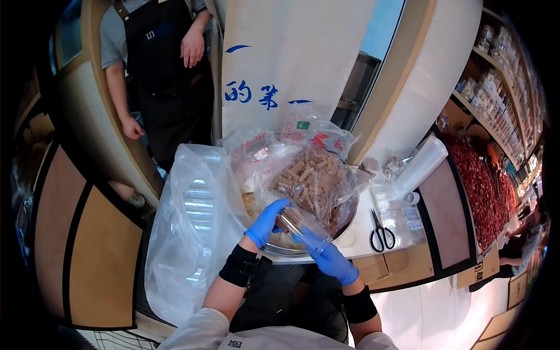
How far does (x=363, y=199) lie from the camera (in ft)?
2.166

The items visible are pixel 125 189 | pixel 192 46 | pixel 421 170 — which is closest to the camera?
pixel 192 46

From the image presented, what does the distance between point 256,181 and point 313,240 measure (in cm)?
26.2

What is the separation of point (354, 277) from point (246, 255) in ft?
0.839

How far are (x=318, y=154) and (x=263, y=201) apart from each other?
0.800 feet

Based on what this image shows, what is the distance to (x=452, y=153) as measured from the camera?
0.511 meters

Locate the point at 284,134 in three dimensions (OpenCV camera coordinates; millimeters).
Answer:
(5, -151, 677)

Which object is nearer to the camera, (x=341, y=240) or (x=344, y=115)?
(x=341, y=240)

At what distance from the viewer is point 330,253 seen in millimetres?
364

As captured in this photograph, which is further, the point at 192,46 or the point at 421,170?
the point at 421,170

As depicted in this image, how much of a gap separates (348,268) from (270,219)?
0.218m

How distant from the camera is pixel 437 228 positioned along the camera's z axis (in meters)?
0.520

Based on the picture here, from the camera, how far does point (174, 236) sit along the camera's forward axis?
1.364 ft

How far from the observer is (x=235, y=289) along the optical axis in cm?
33.2

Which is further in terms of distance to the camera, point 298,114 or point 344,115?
point 344,115

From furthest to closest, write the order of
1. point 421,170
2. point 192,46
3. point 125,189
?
point 125,189 → point 421,170 → point 192,46

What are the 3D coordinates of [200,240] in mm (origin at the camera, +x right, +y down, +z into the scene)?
(-201, 161, 379)

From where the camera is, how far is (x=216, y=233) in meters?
0.417

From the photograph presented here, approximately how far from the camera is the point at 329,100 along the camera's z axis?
2.287ft

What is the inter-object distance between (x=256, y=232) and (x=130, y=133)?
0.613 m

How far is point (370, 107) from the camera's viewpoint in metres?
0.671

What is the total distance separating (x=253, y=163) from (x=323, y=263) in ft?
1.390

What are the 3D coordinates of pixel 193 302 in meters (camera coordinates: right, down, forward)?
(-0.218, 0.314, 0.310)
